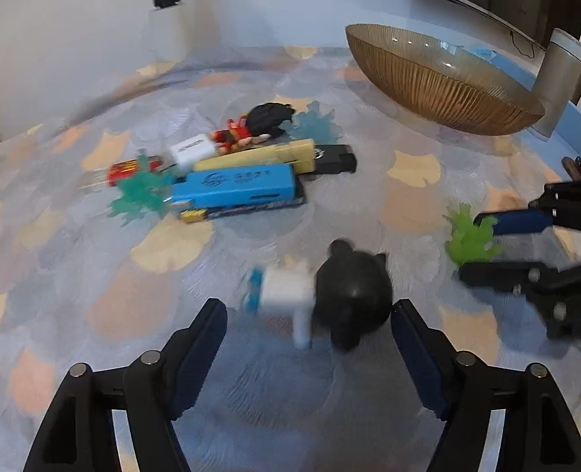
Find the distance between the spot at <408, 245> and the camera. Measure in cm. Approx. 16.1 centimetres.
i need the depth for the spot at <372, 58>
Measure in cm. Approx. 21.1 centimetres.
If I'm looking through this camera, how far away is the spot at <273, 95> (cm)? Approx. 27.3 centimetres.
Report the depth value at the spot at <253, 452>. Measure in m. Approx. 0.093 metres.
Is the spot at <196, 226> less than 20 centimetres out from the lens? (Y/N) Y.
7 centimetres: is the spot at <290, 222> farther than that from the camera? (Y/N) Y.
